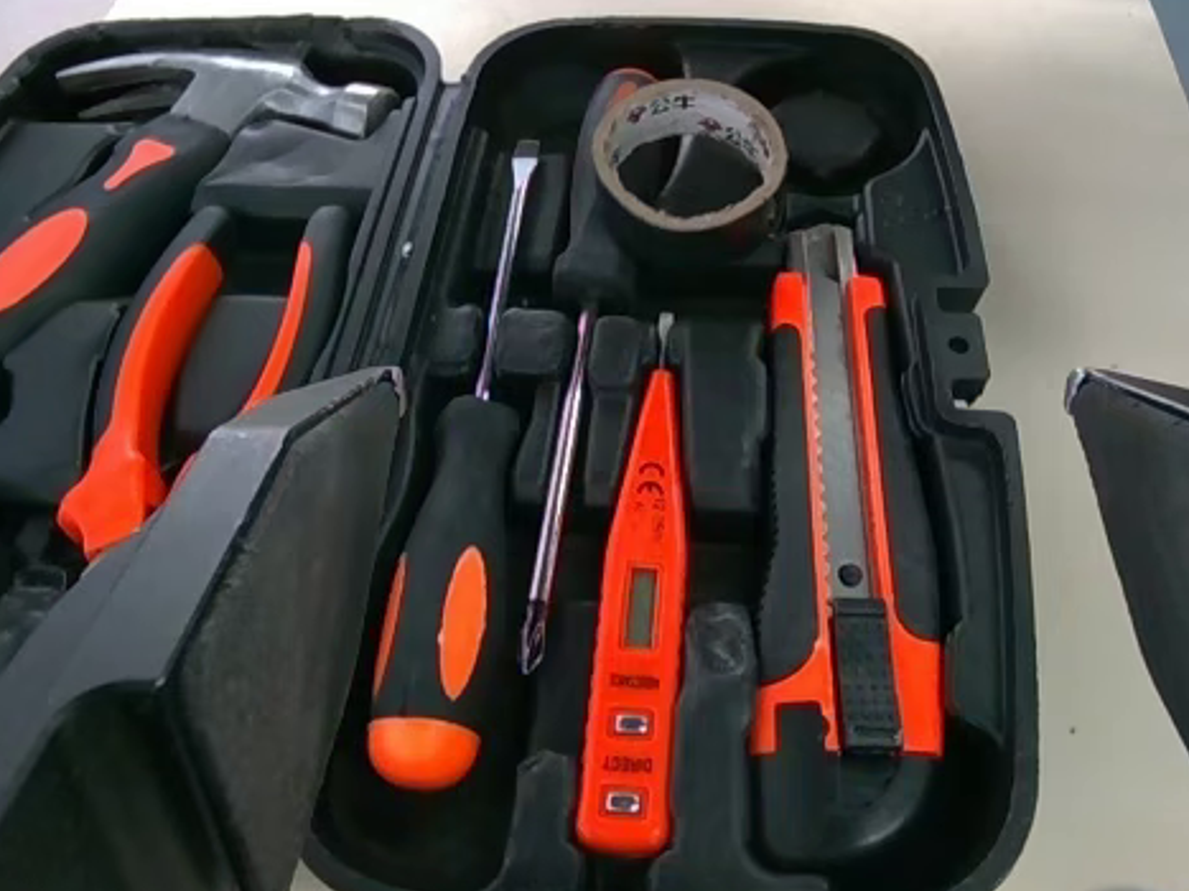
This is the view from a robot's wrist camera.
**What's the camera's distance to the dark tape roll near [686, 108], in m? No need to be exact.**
0.28 m.

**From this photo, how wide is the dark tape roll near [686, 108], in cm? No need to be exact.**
5 cm.

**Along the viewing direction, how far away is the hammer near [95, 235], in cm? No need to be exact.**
27 cm.

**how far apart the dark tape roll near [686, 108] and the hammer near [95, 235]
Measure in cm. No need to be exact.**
16 cm.

